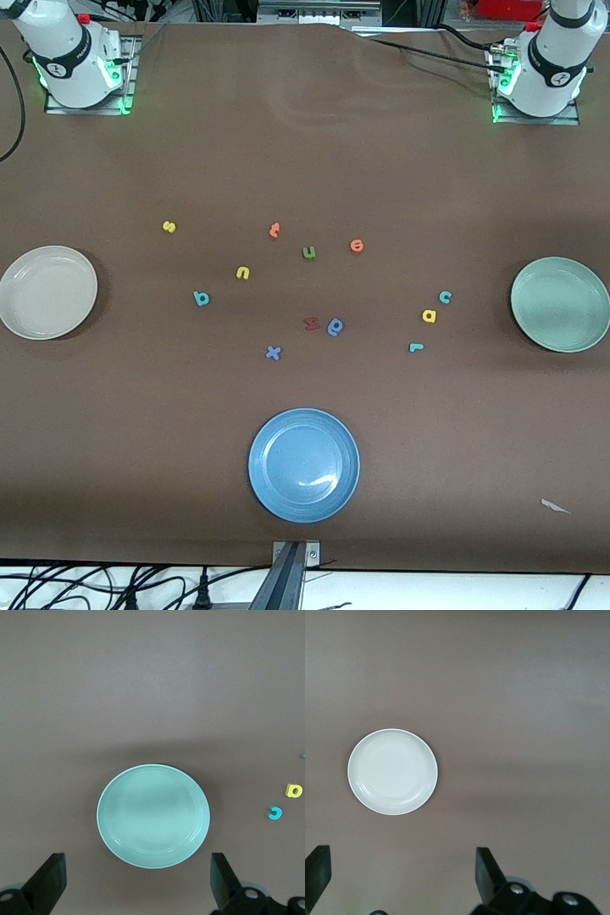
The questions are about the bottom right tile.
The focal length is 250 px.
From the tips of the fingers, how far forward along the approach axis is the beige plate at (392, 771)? 40.8 cm
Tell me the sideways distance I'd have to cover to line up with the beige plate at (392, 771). 5.1 cm to the left
